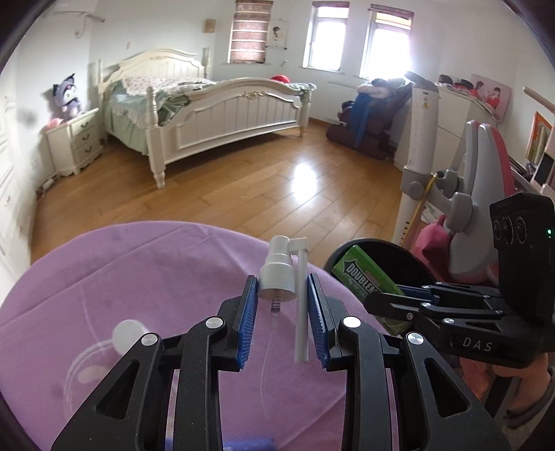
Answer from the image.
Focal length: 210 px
> Which has the larger distance to the camera, the purple table located at [138, 271] or the white cap located at [128, 331]?
The purple table
> Please give distance of the white cap located at [128, 331] from the spot at pixel [294, 84]. Use inches.
96.5 inches
> Which is nearer to us in this shot, the white bed located at [225, 103] or the gum pack located at [364, 277]?
The gum pack
> What's the distance from my viewpoint to the bin located at [394, 263], in inches?
17.0 inches
> What's the camera's distance to the spot at pixel [99, 195], in inches?
47.4 inches
> Which one is more distant from the lens: the spot at pixel [417, 111] or the spot at pixel [367, 148]?
The spot at pixel [367, 148]
